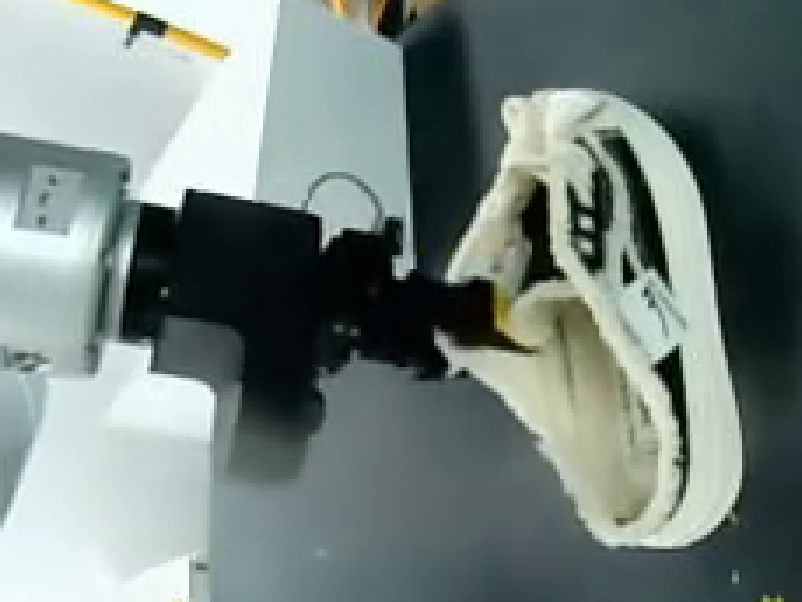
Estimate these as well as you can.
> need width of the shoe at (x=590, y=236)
Something like 12.7 centimeters.
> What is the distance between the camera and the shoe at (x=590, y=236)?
Depth: 32.7 centimeters.
